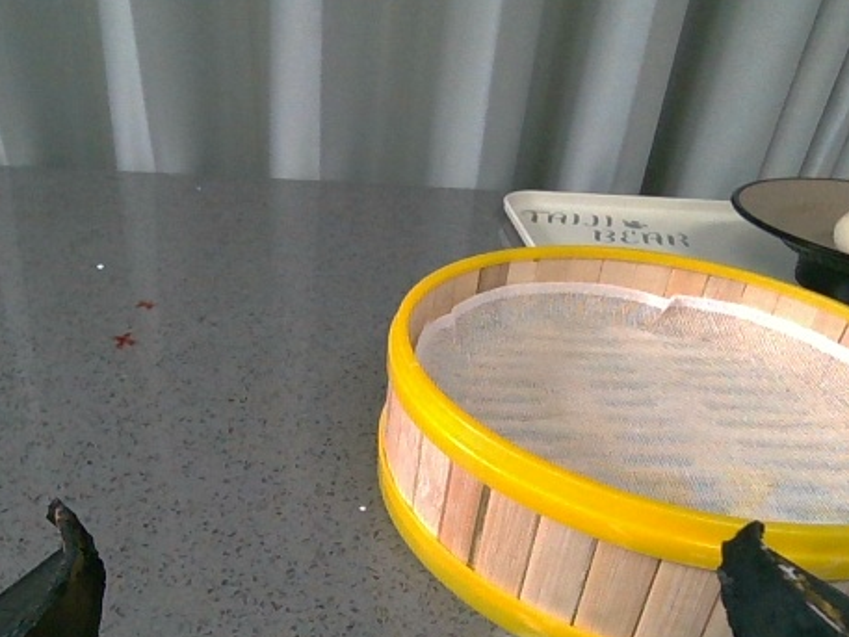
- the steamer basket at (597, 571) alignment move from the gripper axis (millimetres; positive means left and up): [-67, -81]
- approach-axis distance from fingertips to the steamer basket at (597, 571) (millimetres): 86
